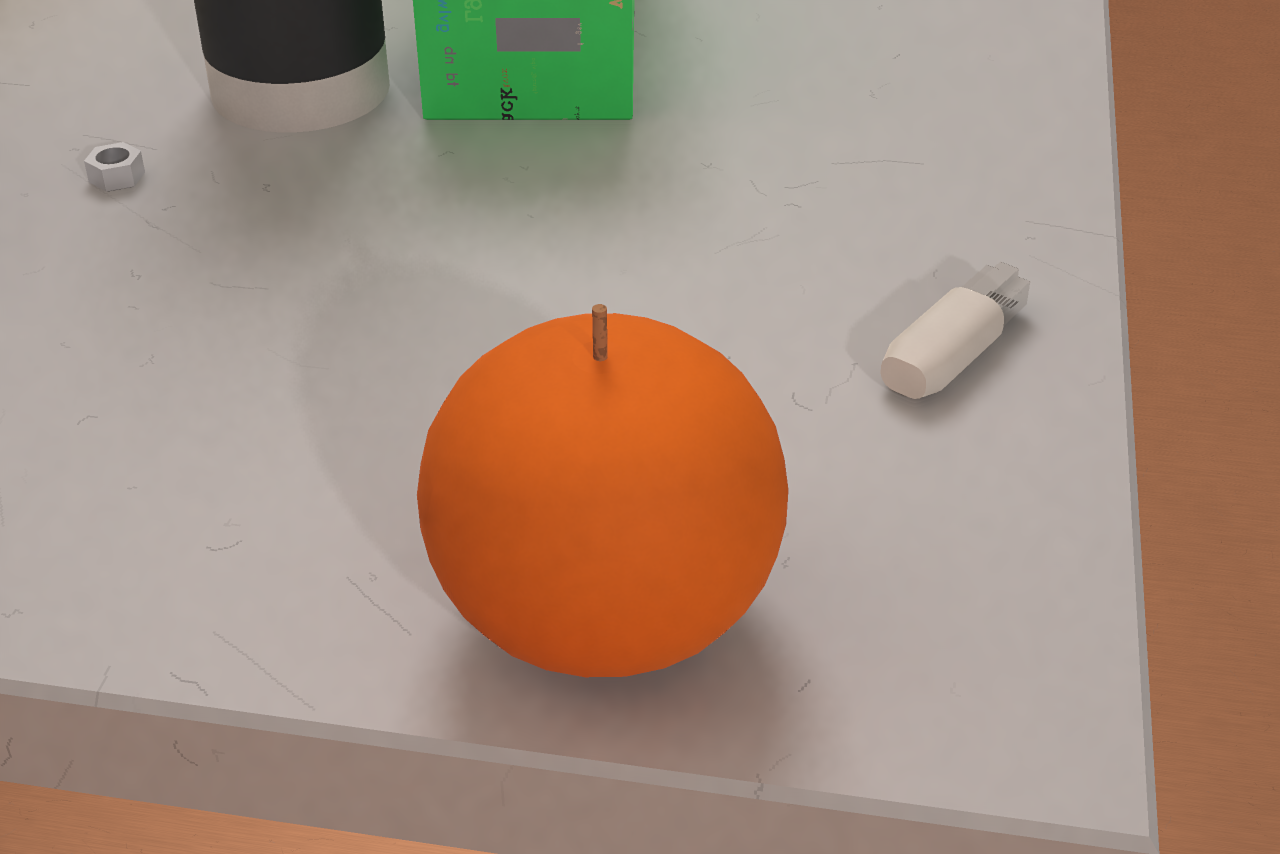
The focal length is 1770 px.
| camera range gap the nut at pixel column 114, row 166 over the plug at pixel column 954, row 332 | 0.068 metres |
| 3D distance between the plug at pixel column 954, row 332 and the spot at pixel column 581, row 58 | 0.147 metres |
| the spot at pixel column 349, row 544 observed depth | 0.359 metres |
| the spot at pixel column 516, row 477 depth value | 0.294 metres |
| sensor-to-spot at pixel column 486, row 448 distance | 0.298 metres |
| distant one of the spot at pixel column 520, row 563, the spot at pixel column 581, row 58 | the spot at pixel column 581, row 58 |
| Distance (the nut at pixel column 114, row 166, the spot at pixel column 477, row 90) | 0.099 metres |
